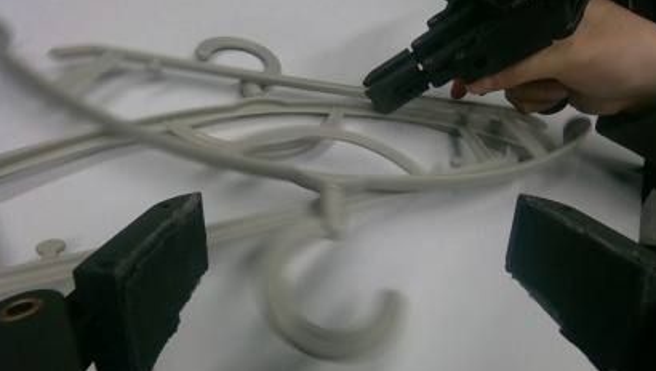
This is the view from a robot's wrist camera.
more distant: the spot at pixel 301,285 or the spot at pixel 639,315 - the spot at pixel 301,285
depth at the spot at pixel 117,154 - 20.0 centimetres
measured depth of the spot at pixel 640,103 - 24.3 centimetres
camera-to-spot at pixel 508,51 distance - 20.4 centimetres
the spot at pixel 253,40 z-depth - 29.9 centimetres
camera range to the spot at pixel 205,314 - 16.0 centimetres
